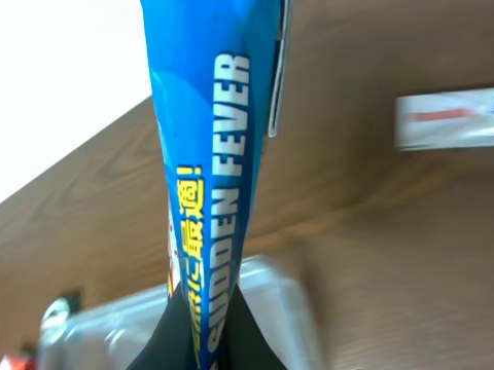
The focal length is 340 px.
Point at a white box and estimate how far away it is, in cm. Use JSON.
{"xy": [468, 111], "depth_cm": 29.6}
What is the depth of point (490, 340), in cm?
26.7
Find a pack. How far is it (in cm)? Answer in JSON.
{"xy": [211, 175], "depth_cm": 6.1}
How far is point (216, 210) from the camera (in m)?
0.062
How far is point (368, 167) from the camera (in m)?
0.359
